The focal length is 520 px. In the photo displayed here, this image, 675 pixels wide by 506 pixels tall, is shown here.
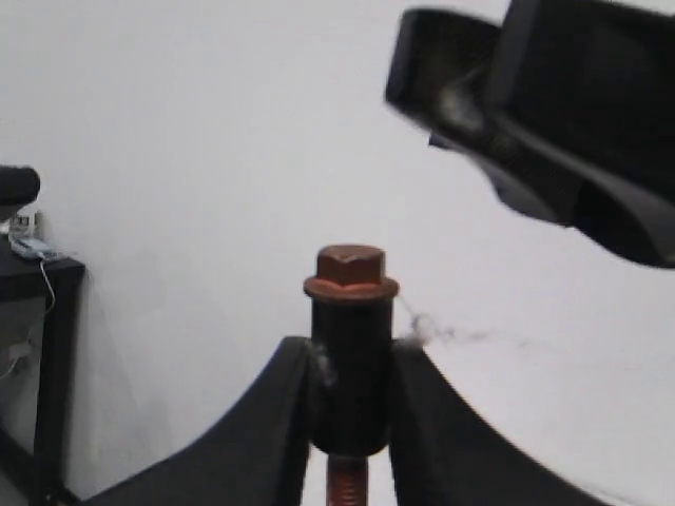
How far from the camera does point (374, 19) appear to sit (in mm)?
768

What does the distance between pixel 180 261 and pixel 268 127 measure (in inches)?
14.49

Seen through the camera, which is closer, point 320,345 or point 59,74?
point 320,345

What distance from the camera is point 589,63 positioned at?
0.280ft

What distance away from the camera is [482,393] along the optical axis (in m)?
0.772

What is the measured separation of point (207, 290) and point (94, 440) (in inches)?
24.79

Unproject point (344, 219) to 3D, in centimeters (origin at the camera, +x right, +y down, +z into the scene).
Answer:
(1.0, -1.7, 85.1)

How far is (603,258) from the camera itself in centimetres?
65.4

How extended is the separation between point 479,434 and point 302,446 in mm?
39

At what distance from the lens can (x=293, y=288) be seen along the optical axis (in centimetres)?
93.2

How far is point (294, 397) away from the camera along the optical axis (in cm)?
9.1

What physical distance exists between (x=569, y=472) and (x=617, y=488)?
60 mm

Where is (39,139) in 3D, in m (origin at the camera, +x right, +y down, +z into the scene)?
(-0.737, -0.224, 1.297)

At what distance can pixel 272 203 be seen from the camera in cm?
92.8

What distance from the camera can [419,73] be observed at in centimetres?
10.8

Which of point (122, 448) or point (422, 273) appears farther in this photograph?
point (122, 448)

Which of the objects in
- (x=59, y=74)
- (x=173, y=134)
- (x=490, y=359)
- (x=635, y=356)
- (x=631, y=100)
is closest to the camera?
(x=631, y=100)

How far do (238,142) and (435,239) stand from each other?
0.410 metres

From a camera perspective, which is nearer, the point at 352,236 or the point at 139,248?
the point at 352,236

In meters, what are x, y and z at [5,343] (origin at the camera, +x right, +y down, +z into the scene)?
(-0.936, 0.318, 1.480)

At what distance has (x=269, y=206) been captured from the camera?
932 mm

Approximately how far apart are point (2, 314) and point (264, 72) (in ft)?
3.673

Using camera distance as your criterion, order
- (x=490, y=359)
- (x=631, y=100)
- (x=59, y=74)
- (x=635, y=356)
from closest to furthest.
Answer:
(x=631, y=100)
(x=635, y=356)
(x=490, y=359)
(x=59, y=74)
